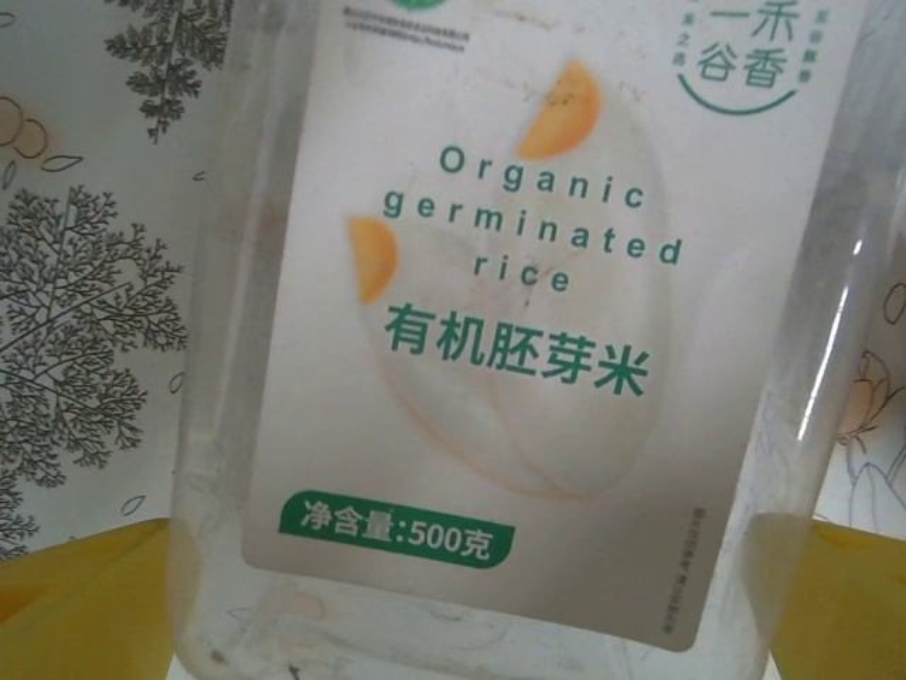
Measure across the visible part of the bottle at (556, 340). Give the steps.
Physical size ~ 14.3 cm
Opposite edges: (193, 340), (861, 340)
Apparent size = 861 - 193 = 668 px
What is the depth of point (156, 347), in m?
0.125
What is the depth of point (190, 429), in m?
0.122
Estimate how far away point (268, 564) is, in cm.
7.4
